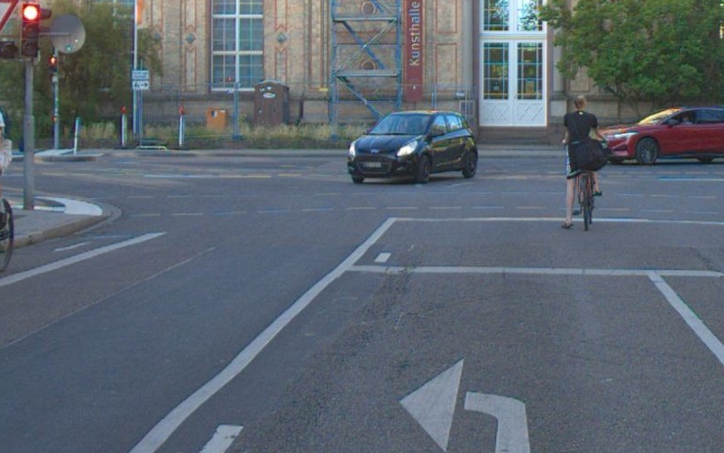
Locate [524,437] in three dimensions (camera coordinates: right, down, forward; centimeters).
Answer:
(77, 95, 696)

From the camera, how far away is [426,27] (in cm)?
5658

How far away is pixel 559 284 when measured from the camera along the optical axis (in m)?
13.2

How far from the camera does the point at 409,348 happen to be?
9.55 metres

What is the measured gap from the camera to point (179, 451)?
6861 mm

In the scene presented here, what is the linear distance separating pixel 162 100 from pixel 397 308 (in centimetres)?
4825

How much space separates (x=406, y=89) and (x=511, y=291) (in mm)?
44749

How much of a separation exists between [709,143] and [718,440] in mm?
34037

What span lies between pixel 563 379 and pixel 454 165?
24.1 m

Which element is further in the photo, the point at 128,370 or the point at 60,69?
the point at 60,69

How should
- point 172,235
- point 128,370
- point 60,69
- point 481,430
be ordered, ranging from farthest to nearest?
point 60,69, point 172,235, point 128,370, point 481,430

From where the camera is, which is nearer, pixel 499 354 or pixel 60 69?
pixel 499 354

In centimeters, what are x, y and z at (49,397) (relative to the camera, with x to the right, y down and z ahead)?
(-168, 88, 828)

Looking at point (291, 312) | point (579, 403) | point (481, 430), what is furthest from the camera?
point (291, 312)

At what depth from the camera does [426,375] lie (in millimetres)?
8567

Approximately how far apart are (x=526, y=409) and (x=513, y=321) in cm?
311

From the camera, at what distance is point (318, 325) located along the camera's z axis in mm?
10638

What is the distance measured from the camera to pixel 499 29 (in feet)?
186

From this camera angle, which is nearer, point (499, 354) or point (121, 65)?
point (499, 354)

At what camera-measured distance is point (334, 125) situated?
5420 cm

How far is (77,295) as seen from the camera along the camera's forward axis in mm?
12921

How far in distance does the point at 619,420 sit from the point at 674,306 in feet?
14.7

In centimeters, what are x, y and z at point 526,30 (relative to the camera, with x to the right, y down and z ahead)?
(643, -730, 5654)
